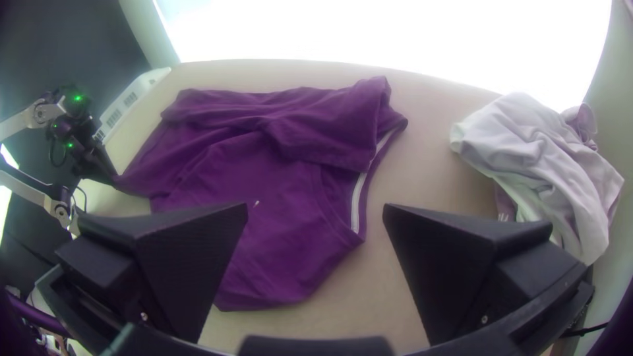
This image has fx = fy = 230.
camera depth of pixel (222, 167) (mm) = 336
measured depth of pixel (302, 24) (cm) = 68.1
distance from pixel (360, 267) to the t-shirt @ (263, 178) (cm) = 18.2
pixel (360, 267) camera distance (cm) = 23.4
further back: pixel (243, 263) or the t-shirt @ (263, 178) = t-shirt @ (263, 178)
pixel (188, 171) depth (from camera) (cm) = 33.6
